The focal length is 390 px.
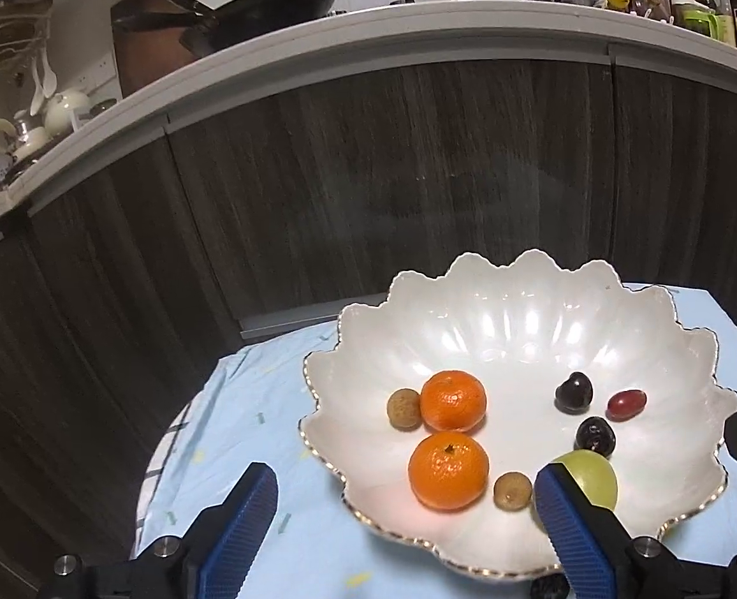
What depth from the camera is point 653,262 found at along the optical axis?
50.7 cm

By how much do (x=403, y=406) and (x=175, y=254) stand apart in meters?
0.45

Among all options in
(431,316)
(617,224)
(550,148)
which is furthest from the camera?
(617,224)

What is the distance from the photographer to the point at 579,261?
1.710 feet

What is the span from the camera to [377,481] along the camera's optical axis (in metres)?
0.21

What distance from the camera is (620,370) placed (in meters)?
0.26

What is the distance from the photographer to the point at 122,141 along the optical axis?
45.4cm

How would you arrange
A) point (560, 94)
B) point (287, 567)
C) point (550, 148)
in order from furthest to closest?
point (550, 148) → point (560, 94) → point (287, 567)

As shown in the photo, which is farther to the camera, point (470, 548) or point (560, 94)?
point (560, 94)

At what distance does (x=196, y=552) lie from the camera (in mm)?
65

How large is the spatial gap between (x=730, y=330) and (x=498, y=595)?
332 mm

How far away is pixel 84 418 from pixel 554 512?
82.9cm

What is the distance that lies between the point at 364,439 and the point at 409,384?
0.07 metres

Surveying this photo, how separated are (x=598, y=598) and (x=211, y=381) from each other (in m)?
0.38

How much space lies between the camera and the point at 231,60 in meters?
0.39

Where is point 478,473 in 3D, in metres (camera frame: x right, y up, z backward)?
(0.061, -0.096, -0.198)

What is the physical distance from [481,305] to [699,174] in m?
0.46

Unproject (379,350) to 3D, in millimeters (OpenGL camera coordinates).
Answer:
(8, -40, -307)

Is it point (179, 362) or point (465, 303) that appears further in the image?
point (179, 362)

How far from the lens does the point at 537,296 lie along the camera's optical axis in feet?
1.06

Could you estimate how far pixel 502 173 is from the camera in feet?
1.55

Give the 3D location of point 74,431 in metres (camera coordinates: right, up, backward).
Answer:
(-0.579, -0.220, -0.570)

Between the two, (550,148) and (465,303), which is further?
(550,148)
